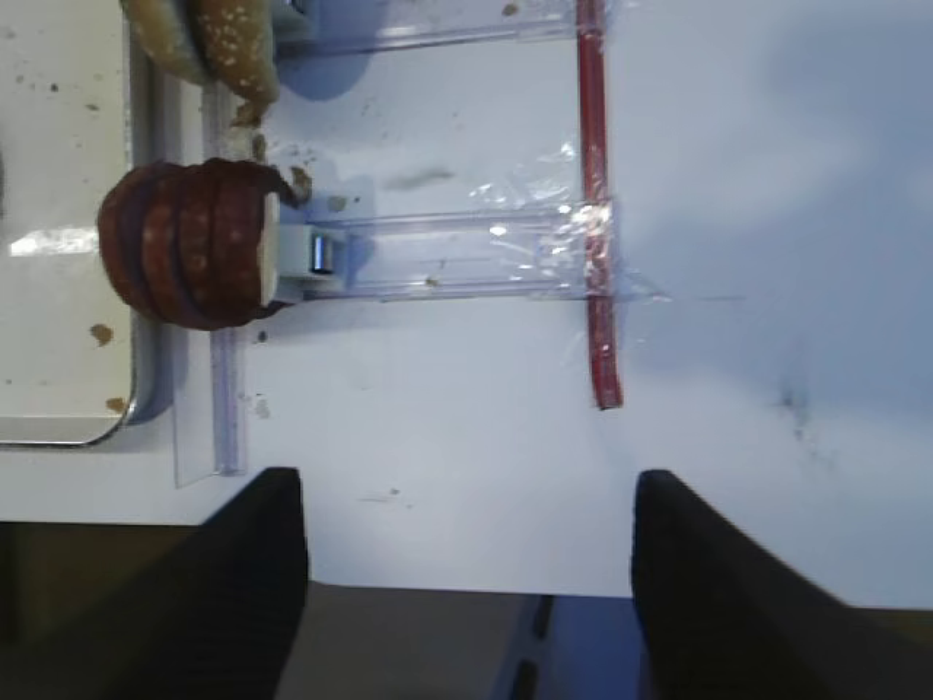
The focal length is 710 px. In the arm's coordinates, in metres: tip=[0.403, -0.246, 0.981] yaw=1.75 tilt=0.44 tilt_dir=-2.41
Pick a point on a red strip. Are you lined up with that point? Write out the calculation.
Red strip: at (607, 356)
Going straight down, the gripper lands at: (568, 406)
Gap right in the image: about 0.015 m
Gap up in the image: about 0.021 m
Image right, in the arm's axes = (cos(yaw), sin(yaw)) = (cos(1.75), sin(1.75)) = (-0.178, 0.984)
Image up, in the arm's axes = (-sin(yaw), cos(yaw)) = (-0.984, -0.178)
Move = gap right * image right + gap up * image up = 0.015 * (-0.178, 0.984) + 0.021 * (-0.984, -0.178) = (-0.023, 0.011) m
Goal = tip + move = (0.403, -0.246) + (-0.023, 0.011) = (0.380, -0.235) m
Length of the move = sqrt((-0.023)^2 + 0.011^2) = 0.025 m
Lined up (within 0.02 m)? 0.025 >= 0.02, so no
